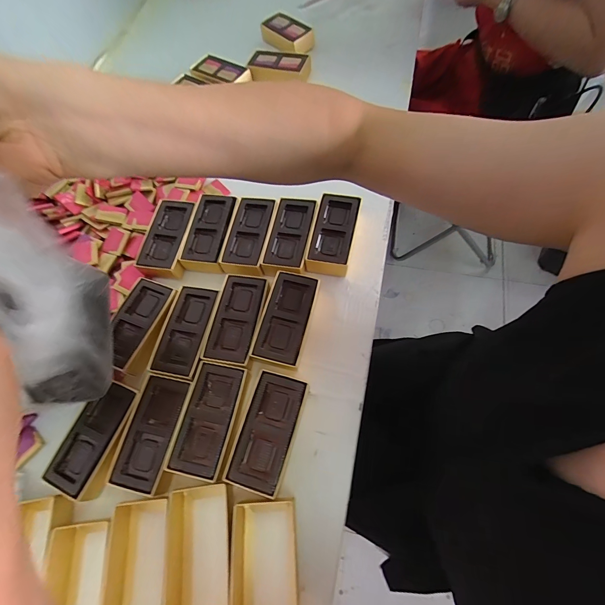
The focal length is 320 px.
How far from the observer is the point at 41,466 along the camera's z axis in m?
0.359

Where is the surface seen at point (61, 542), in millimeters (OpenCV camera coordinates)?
(-230, 229, 301)

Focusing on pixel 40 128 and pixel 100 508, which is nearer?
pixel 40 128

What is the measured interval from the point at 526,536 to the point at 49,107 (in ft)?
1.915

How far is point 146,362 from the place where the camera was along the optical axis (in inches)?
14.58

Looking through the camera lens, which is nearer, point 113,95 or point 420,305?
point 113,95

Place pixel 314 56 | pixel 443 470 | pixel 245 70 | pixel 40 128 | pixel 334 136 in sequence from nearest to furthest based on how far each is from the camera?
1. pixel 40 128
2. pixel 334 136
3. pixel 443 470
4. pixel 245 70
5. pixel 314 56

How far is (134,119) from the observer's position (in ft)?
0.614

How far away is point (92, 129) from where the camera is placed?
176 millimetres

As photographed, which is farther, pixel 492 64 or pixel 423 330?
pixel 423 330

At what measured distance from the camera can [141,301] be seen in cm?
40.8

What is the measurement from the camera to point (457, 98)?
78.3cm

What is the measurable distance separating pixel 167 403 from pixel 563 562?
46.7cm

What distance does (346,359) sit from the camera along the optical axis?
15.05 inches

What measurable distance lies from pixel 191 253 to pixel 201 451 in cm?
25.2

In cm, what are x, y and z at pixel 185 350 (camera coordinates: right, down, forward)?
(-13.9, 5.7, 37.6)

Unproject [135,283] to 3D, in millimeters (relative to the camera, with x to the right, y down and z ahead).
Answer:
(-219, -25, 414)

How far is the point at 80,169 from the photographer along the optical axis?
18.6cm

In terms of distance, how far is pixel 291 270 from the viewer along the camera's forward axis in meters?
0.404

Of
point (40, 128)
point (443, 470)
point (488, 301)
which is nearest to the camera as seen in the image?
point (40, 128)

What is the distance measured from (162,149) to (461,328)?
3.551 feet

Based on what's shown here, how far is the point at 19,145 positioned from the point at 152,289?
0.260 m

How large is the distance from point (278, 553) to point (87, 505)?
0.687ft
